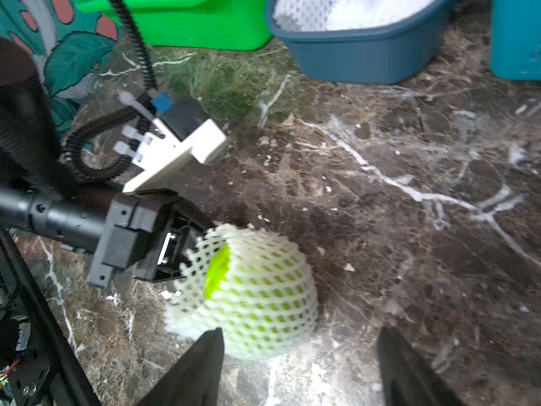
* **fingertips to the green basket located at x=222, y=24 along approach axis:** 26.3 centimetres
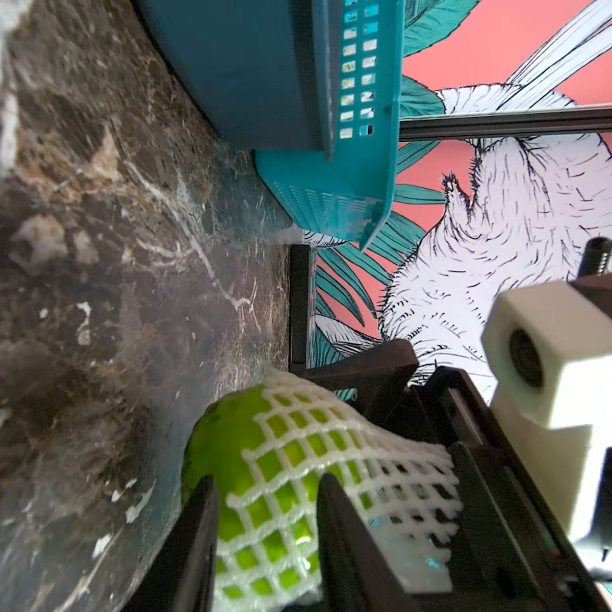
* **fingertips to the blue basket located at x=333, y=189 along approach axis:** 20.4 centimetres
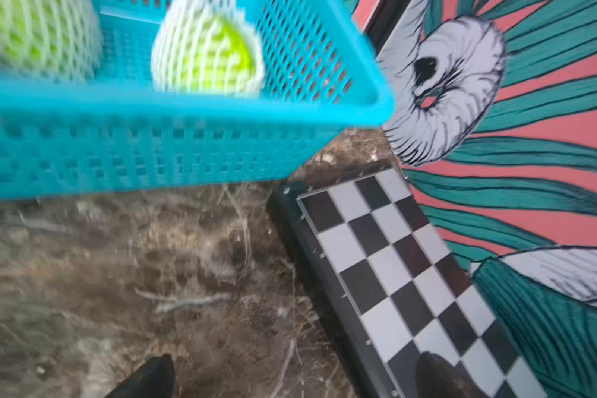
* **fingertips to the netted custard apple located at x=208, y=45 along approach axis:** 15.0 centimetres
